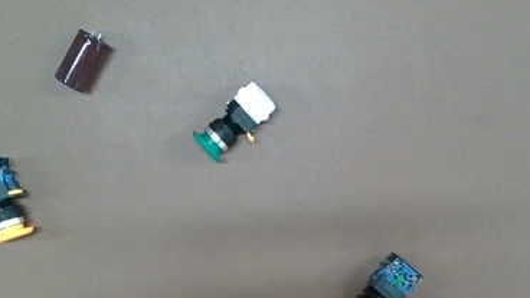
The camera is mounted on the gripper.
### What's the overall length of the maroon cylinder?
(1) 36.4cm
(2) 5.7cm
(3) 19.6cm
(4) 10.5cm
(2)

